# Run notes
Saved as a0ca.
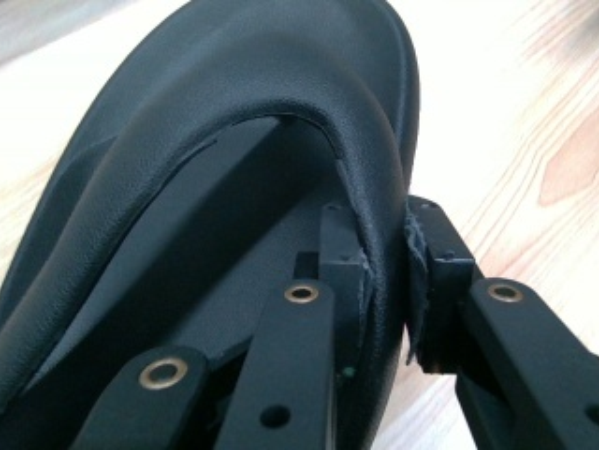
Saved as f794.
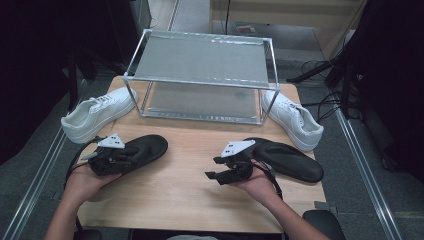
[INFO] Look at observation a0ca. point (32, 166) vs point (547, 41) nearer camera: Point (32, 166).
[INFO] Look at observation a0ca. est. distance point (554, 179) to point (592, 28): 4.3 inches.
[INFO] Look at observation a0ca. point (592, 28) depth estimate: 8.8 inches.
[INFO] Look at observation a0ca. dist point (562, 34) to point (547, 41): 0.5 inches.
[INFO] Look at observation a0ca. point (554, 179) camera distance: 7.4 inches.
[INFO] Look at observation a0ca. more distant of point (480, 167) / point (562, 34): Point (562, 34).
